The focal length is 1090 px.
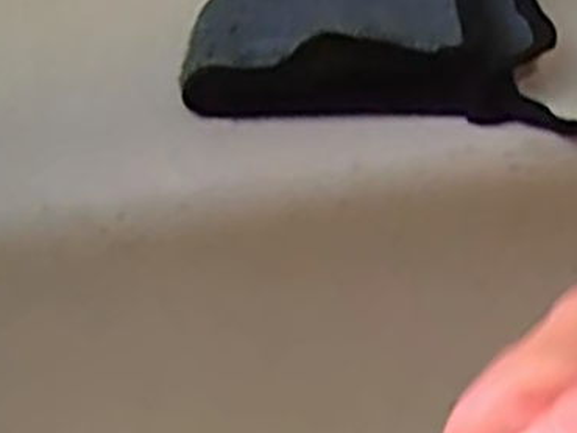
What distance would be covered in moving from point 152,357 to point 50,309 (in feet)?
0.139

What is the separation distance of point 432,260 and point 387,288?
17 millimetres

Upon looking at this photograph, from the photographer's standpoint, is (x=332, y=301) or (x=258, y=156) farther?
(x=332, y=301)

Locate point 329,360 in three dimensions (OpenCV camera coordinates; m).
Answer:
(0.013, 0.048, 0.361)

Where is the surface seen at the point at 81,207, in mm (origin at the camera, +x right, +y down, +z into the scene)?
(-55, -2, 285)

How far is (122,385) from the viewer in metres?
0.340

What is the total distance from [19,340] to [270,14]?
14.3 centimetres

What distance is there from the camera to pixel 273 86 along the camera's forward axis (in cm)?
32.1

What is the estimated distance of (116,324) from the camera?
32.0 cm

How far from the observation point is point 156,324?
1.075 ft

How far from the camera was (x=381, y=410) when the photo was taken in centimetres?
37.6

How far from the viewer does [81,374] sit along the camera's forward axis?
1.084 feet

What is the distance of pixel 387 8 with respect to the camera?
373 millimetres

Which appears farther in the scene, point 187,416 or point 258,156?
point 187,416

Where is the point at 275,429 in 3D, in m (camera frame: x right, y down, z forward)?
(-0.005, 0.072, 0.371)

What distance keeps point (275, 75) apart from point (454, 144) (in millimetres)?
56

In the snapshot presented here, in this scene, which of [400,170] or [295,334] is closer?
[400,170]

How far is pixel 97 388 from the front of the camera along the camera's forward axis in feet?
1.105

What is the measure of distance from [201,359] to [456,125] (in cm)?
10.7

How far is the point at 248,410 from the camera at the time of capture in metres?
0.364

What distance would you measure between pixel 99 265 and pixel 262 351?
0.242 feet

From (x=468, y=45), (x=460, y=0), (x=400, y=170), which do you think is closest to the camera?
(x=400, y=170)

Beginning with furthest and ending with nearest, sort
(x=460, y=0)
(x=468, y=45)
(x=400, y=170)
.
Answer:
1. (x=460, y=0)
2. (x=468, y=45)
3. (x=400, y=170)
